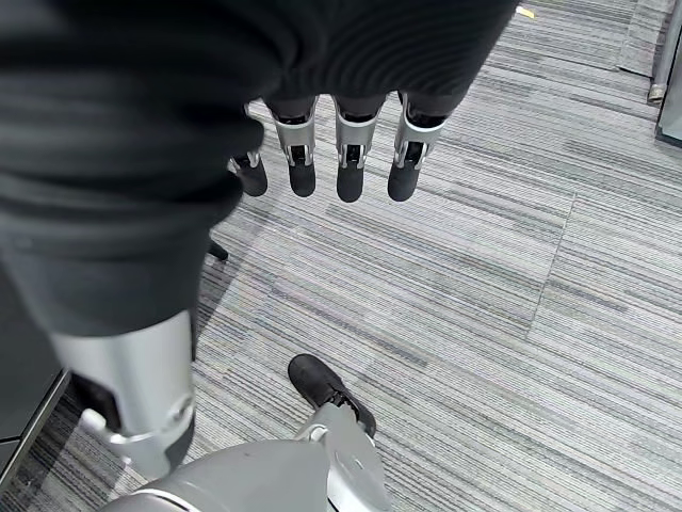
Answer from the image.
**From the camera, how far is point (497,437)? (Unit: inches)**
20.7in.

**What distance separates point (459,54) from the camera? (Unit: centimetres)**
7.3cm.

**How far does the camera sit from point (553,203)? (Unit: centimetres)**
62.7cm.

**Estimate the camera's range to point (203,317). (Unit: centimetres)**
66.6cm.

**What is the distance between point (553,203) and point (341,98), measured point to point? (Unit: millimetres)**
679mm.

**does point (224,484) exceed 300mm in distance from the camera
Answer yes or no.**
No.

